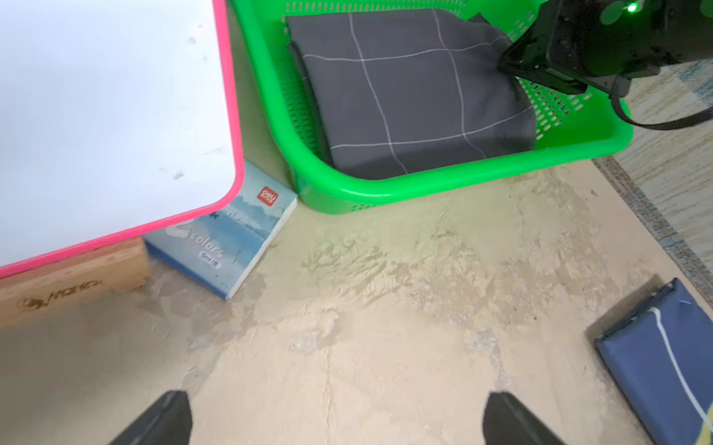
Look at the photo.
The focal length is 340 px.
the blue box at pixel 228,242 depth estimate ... 0.247 meters
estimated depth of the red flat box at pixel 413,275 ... Not in frame
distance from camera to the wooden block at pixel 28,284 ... 0.162 meters
